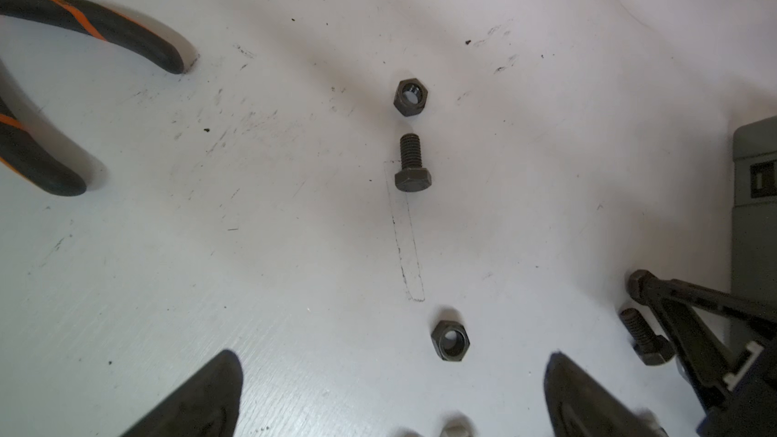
From the camera's view, which side of the stubby black bolt located at column 414, row 177 should you push, left or right, to slide it toward the pliers located at column 93, row 14? -> right
Cropping steadily from the right border, which object starts losing pixels first: the black nut located at column 451, row 341 or the pliers located at column 93, row 14? -> the black nut
If a banner gradually covered the image from the bottom up, which of the pliers located at column 93, row 14 or the black nut located at column 451, row 341 would be hidden first? -> the black nut
Which has less clearance from the photo's bottom edge, the black nut located at column 451, row 341 or the stubby black bolt located at column 414, row 177? -> the black nut
